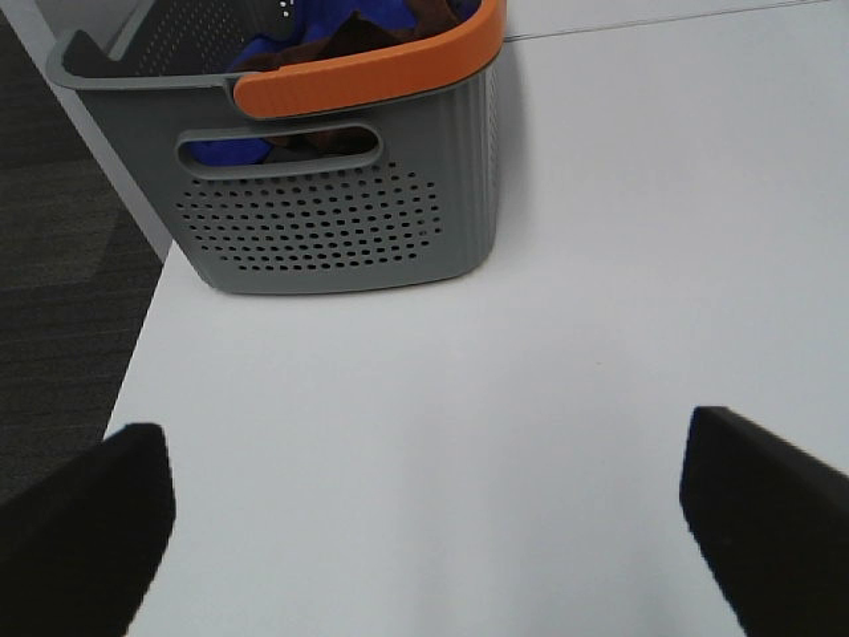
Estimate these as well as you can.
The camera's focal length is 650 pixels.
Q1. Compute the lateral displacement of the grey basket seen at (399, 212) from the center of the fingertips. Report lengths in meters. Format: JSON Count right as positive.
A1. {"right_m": -0.010}

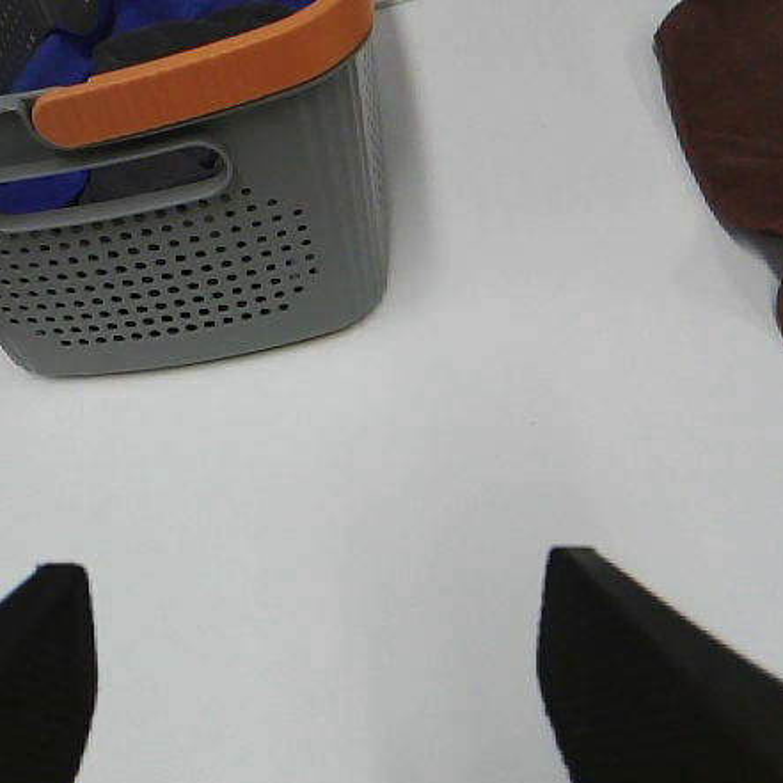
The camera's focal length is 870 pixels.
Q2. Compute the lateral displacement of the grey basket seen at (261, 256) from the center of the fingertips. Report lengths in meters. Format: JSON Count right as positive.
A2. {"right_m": -0.018}

